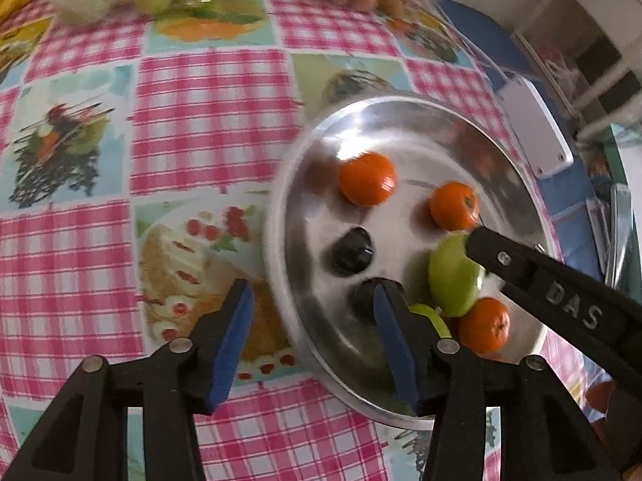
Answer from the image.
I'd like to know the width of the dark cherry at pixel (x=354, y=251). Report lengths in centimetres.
I'd estimate 2.7 cm.

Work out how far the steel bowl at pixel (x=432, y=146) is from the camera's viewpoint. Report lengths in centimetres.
That's 24.1 cm.

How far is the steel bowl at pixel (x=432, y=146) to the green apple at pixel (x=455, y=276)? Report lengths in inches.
Somewhere around 4.5 in.

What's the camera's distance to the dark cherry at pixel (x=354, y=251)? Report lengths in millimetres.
The depth is 176 mm.

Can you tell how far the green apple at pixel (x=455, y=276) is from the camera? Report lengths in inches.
It's 6.8 in away.

